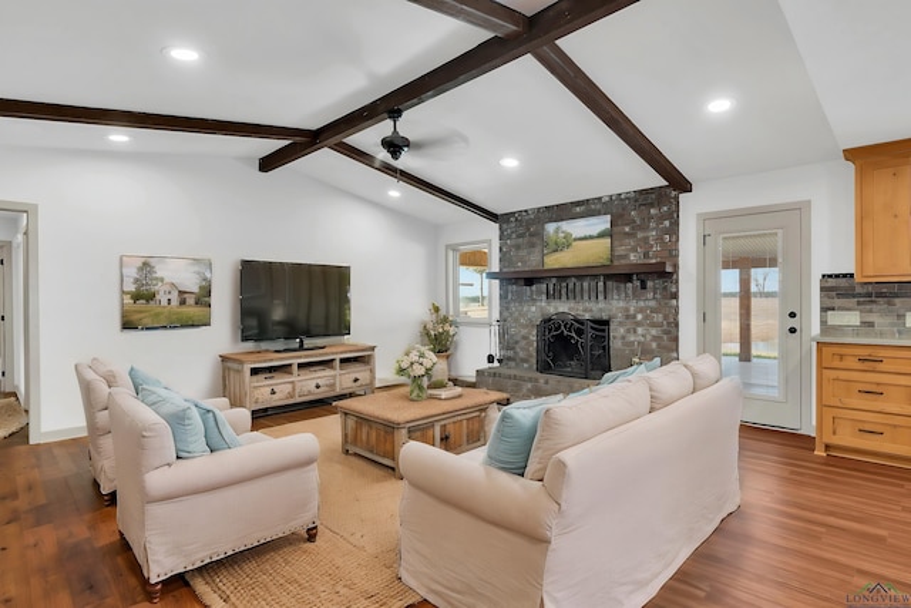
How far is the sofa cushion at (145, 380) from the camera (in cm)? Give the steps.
Edge pixels: (133, 386), (166, 386)
Real span ≈ 20.1 cm
Span in the image = 166 − 133 = 33 px
Focal length ≈ 500 px
Depth = focal length × real span ÷ span in the image = 500 × 20.1 ÷ 33 = 304.5 cm
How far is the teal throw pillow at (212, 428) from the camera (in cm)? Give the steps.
Edge pixels: (190, 398), (215, 452)
Real span ≈ 27.6 cm
Span in the image = √((215 − 190)² + (452 − 398)²) = 60 px
Depth = focal length × real span ÷ span in the image = 500 × 27.6 ÷ 60 = 230.0 cm
